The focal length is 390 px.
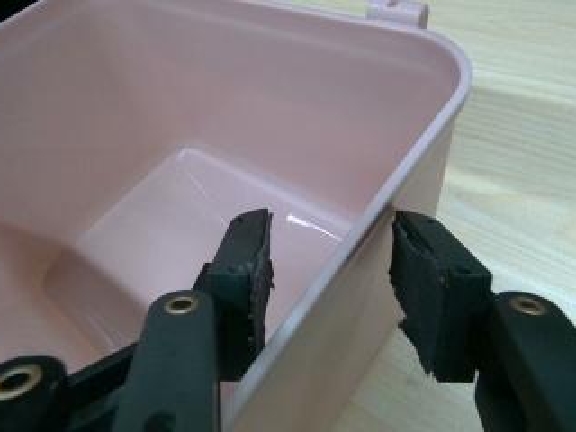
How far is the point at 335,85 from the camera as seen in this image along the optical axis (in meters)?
0.184

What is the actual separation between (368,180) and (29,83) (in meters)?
0.193

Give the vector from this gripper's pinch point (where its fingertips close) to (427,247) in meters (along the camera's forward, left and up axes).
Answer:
(-0.030, -0.018, 0.000)

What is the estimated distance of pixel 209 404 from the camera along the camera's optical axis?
5.0 centimetres

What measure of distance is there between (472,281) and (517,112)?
0.246 m

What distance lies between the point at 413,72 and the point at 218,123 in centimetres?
14.4

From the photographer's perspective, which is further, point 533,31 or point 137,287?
point 533,31

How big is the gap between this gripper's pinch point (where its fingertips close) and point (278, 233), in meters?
0.130

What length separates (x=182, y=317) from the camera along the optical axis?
66 mm

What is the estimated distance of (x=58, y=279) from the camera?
0.253 metres

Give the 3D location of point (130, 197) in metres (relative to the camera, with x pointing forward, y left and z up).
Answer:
(0.283, 0.112, 0.014)

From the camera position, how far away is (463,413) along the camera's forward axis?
0.556 ft

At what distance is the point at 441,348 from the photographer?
0.244 feet

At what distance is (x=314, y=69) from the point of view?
7.30 inches

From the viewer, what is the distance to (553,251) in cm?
20.3

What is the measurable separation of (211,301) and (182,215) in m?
0.203

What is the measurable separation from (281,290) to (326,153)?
0.080 m

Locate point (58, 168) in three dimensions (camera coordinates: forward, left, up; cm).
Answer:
(24.4, 14.1, 2.9)

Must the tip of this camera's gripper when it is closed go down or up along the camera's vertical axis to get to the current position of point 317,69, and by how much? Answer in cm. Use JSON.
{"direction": "up", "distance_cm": 7.6}

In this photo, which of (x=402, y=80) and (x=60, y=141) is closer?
(x=402, y=80)

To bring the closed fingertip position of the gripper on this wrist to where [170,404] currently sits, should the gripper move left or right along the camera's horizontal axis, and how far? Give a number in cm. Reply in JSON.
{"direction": "left", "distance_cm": 2.7}

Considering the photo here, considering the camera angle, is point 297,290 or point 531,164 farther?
point 531,164

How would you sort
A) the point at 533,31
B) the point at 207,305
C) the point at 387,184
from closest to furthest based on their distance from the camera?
the point at 207,305
the point at 387,184
the point at 533,31

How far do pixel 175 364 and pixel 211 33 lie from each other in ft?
0.643

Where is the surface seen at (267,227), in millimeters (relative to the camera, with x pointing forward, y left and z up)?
(93, 5, -3)

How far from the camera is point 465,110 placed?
0.275 meters

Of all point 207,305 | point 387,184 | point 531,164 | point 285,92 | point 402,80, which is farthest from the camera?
point 531,164
